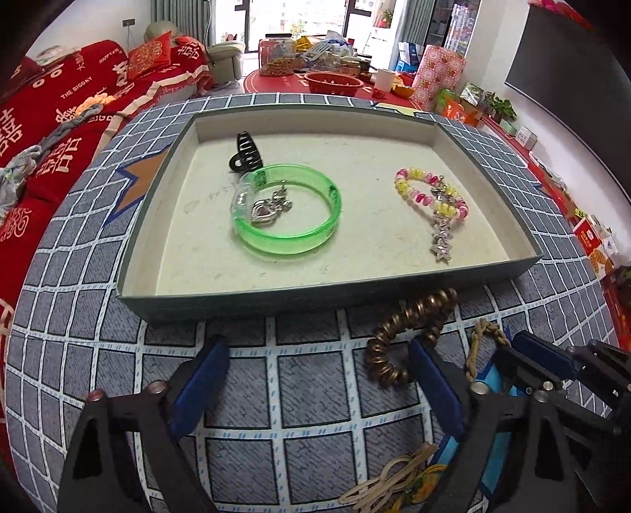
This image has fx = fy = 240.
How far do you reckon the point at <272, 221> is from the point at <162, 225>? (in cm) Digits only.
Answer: 7.9
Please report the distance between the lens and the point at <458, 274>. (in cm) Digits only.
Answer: 12.0
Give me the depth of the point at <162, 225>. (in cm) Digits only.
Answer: 14.1
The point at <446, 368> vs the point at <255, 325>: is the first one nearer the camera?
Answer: Yes
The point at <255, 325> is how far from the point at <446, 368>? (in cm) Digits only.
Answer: 9.5
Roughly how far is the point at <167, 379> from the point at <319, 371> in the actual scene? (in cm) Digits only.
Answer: 8.2
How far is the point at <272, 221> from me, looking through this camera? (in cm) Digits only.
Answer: 15.9
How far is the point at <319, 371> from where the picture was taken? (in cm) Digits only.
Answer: 11.5
